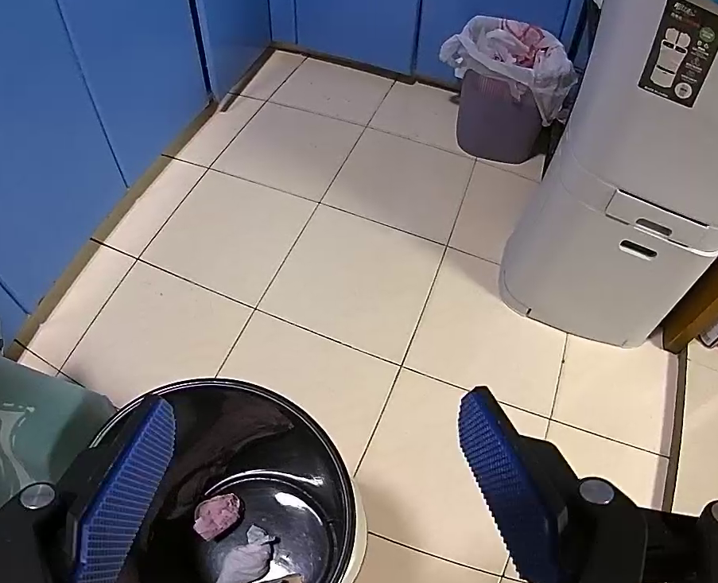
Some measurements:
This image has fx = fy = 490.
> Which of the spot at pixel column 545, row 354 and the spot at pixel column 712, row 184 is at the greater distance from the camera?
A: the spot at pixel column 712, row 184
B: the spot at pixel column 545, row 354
B
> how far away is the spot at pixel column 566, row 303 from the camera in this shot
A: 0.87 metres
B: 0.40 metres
A
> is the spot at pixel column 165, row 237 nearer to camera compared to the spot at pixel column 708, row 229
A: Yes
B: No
B
